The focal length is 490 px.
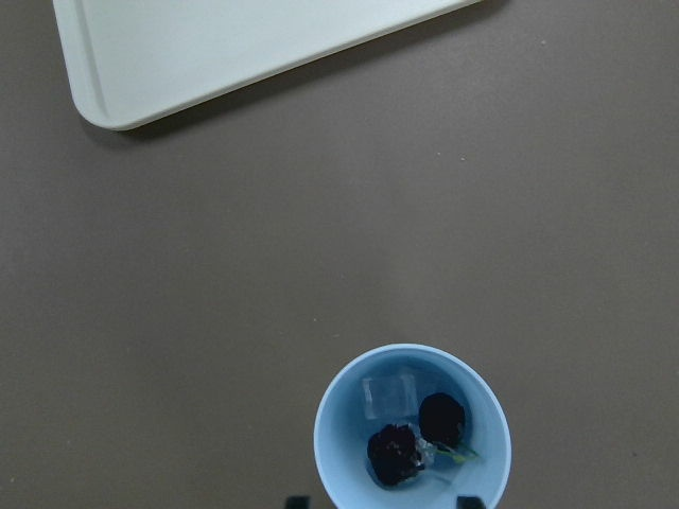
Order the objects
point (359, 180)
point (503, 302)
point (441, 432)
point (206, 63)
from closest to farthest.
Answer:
point (441, 432) < point (503, 302) < point (359, 180) < point (206, 63)

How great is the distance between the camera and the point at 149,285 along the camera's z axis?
307 mm

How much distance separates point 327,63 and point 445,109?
8.2 centimetres

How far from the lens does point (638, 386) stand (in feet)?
0.85

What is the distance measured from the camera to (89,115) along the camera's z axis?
0.32 metres

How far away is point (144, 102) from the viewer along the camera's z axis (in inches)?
12.86

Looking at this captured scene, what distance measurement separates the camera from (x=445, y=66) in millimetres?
305

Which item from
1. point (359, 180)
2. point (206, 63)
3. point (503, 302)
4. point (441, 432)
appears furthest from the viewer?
point (206, 63)

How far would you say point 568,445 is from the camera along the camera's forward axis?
0.26 m

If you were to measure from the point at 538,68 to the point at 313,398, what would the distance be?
0.24 meters

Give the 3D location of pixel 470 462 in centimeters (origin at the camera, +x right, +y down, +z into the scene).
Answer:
(6.1, 9.9, 23.1)

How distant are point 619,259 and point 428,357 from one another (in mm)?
136

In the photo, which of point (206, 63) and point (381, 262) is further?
point (206, 63)

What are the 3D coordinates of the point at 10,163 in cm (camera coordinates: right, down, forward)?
(-22.7, -6.1, 33.5)

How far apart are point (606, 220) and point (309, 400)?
198 millimetres

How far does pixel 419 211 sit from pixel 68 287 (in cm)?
22.7

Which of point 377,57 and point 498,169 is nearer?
point 498,169

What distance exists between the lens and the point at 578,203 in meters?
0.28

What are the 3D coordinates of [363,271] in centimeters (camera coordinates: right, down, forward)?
(1.3, 1.1, 29.1)

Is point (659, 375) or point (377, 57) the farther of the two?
point (377, 57)

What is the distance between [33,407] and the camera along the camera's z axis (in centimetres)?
30.3

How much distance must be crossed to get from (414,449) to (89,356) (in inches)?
8.03

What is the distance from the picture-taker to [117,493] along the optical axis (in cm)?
28.8
